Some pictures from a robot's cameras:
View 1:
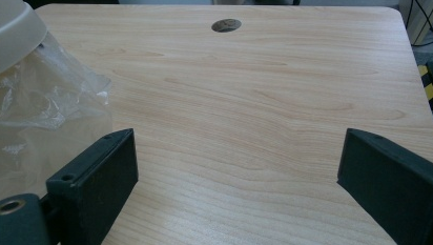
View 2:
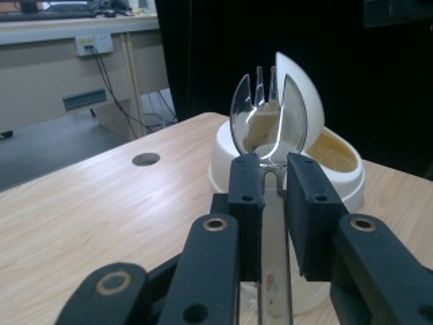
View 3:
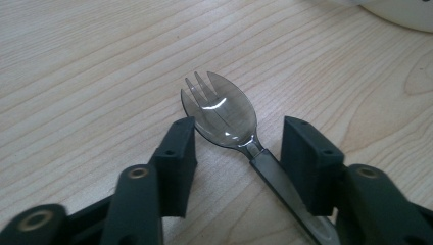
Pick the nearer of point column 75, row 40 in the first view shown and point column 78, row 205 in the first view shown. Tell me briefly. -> Point column 78, row 205 in the first view shown, by the look of it.
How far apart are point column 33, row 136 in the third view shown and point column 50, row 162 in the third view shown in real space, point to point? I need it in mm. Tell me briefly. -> They're about 19 millimeters apart.
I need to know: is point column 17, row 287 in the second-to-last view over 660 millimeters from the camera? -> No
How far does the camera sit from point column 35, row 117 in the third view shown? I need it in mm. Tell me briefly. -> I'd estimate 120 millimeters.
